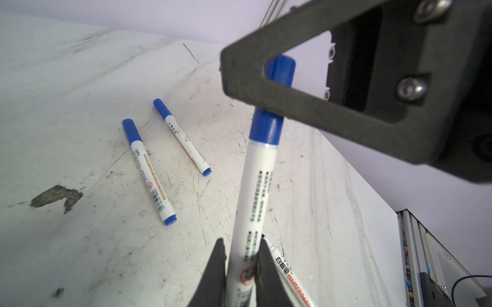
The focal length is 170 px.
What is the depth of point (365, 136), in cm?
6.2
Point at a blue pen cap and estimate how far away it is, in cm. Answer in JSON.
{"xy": [267, 123], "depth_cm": 6.6}
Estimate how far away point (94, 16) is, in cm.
29.9
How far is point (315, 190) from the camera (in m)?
0.37
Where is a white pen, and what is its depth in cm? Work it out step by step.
Position in the image: (202, 165)
Edges: (156, 99), (208, 174)
Apparent span = √((208 − 156)² + (174 − 99)²) = 91 px
True span ≈ 13.8 cm
Depth = focal length × true span ÷ apparent span = 170 × 13.8 ÷ 91 = 25.8 cm
